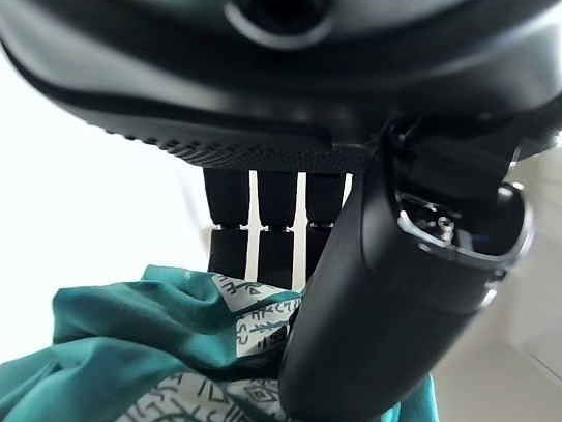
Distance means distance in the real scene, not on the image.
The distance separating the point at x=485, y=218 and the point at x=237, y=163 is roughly 6.7 cm.
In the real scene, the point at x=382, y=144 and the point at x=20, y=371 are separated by 13.3 cm, point to point.
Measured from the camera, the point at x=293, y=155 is 8.5 cm away.
